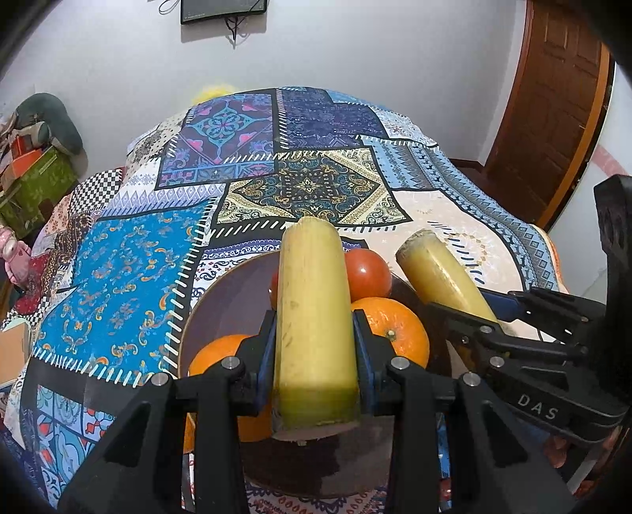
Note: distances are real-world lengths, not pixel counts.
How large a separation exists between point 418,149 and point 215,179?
1.240ft

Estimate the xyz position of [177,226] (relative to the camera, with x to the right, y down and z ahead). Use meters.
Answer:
(-0.172, -0.035, 0.263)

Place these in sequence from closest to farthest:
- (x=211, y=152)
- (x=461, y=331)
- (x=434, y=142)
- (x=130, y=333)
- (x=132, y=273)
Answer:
1. (x=461, y=331)
2. (x=130, y=333)
3. (x=132, y=273)
4. (x=211, y=152)
5. (x=434, y=142)

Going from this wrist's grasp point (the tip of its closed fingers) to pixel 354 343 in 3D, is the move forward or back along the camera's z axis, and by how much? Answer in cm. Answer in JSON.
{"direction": "back", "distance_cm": 3.3}

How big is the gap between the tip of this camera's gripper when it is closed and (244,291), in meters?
0.077

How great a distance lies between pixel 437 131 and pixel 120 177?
1.907 metres

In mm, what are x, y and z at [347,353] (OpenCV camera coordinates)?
(12, 39, 90)

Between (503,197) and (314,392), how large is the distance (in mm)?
2250

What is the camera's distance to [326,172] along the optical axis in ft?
1.180

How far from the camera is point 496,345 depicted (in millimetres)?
84

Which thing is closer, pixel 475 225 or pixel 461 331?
pixel 461 331

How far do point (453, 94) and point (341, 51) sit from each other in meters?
0.901

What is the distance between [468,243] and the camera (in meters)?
0.238

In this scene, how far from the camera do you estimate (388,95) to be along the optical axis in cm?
120.9

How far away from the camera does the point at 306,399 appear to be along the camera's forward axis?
73 millimetres

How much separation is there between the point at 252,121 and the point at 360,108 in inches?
9.86

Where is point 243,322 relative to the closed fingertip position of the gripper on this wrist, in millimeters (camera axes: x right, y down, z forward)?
(-54, 14, 37)

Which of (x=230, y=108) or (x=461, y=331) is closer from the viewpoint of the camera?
(x=461, y=331)

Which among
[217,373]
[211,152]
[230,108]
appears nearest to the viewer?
[217,373]

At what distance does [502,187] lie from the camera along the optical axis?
5.146ft

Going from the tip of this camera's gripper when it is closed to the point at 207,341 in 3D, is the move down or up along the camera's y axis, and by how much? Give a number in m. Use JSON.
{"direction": "down", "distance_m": 0.024}

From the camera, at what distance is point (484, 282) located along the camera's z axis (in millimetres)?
206

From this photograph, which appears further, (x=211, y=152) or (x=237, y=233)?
(x=211, y=152)

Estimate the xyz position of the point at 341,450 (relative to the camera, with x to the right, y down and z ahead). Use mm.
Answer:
(15, 125, 118)

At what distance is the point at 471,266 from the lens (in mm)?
218

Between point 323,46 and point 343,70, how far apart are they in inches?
7.38

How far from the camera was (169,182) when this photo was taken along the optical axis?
328mm
